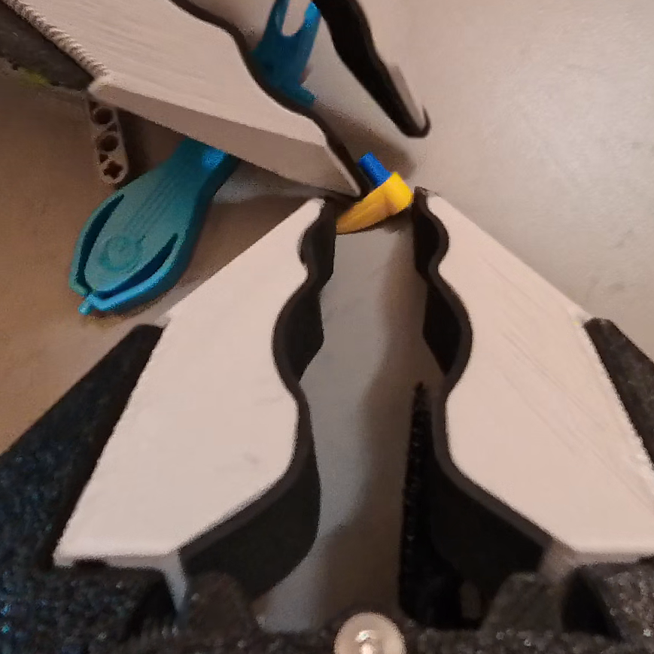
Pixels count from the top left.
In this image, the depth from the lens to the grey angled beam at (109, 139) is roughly 16.0 cm.
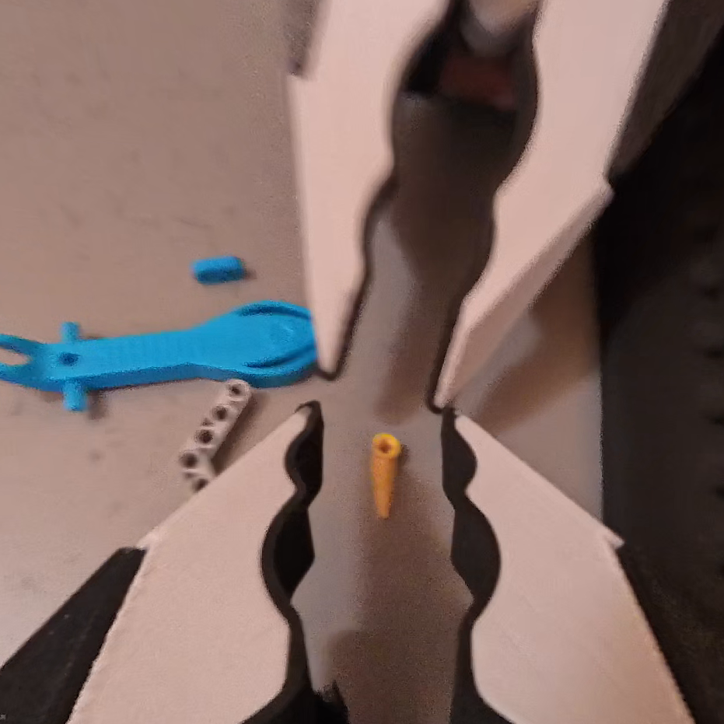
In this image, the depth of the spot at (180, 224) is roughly 22.1 cm.
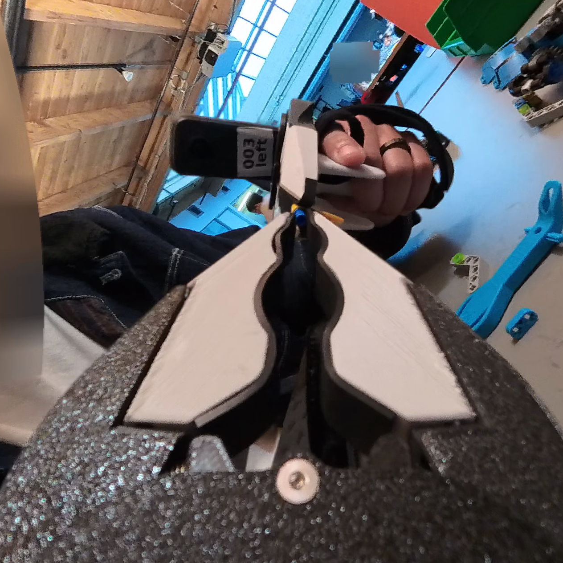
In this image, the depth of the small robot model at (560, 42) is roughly 23.5 cm.
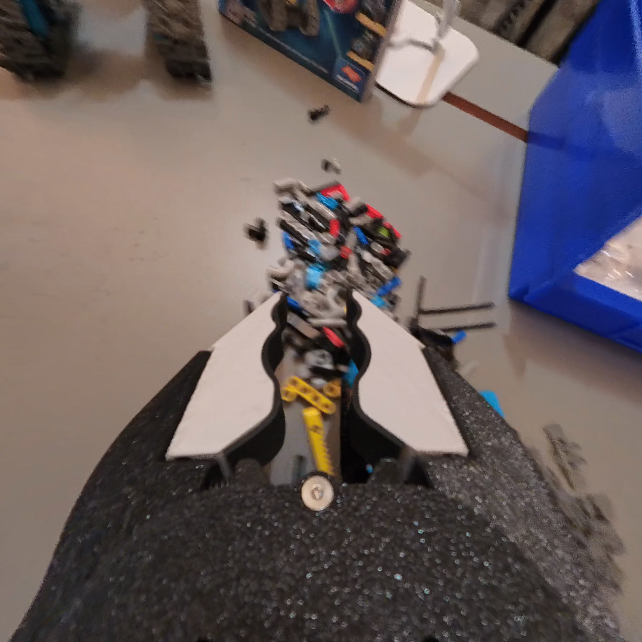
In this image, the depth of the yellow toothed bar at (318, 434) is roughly 15.7 cm.
